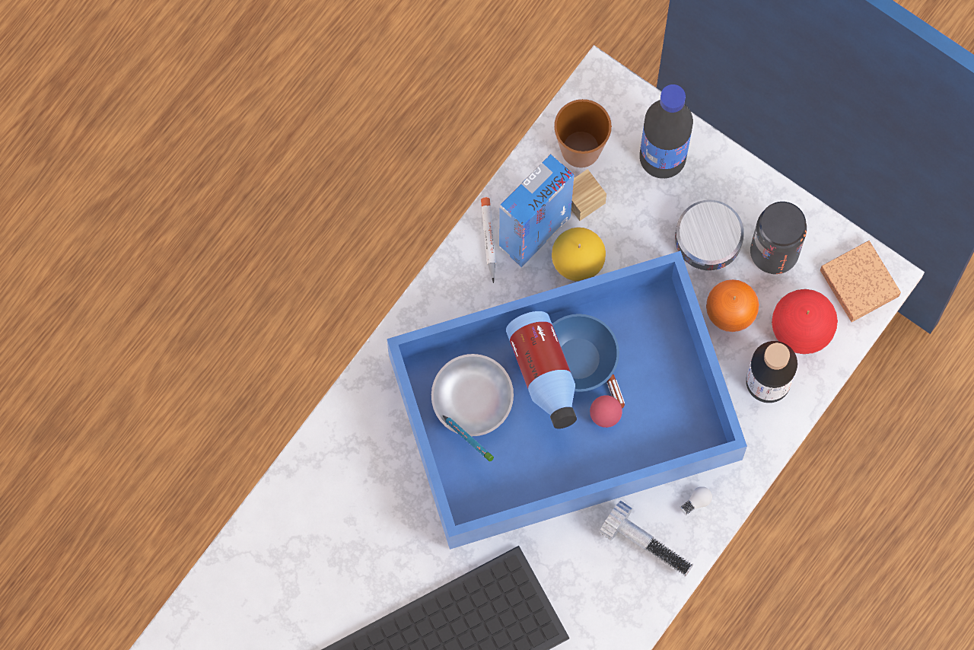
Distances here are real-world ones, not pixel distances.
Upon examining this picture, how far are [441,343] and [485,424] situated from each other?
11.9 cm

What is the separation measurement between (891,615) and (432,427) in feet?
3.74

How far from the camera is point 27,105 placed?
5148mm

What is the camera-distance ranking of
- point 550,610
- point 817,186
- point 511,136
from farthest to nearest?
point 511,136
point 817,186
point 550,610

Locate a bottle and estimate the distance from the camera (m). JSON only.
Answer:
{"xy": [771, 371], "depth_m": 3.983}

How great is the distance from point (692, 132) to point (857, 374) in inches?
37.99

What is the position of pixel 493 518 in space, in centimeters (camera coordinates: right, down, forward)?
(0.8, 23.4, 397.0)

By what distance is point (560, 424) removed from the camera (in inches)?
156.82

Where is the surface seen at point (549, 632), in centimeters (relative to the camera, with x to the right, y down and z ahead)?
(7.6, 37.4, 399.2)

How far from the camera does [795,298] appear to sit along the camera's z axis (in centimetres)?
404.9

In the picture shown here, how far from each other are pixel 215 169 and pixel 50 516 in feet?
1.98

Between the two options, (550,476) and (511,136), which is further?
(511,136)

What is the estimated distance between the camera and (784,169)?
190.38 inches

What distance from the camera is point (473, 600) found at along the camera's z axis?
4002 millimetres

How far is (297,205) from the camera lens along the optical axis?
5.11 m

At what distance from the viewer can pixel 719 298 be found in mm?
4062

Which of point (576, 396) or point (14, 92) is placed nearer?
point (576, 396)

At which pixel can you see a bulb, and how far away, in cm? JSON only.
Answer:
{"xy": [697, 500], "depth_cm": 403.0}

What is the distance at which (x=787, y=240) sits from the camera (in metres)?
4.01
